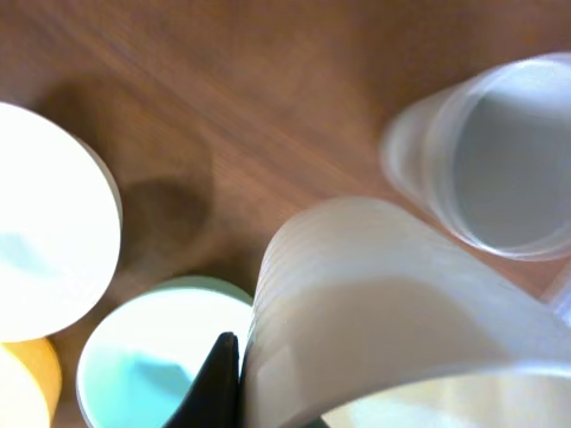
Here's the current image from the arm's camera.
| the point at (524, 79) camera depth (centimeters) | 17.1 |
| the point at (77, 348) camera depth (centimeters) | 24.7 |
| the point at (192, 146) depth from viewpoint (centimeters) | 22.7 |
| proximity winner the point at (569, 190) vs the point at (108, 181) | point at (569, 190) |
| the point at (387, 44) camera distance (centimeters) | 22.8 |
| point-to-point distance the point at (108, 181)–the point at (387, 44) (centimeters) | 17.9 |
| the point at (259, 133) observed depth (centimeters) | 23.0 |
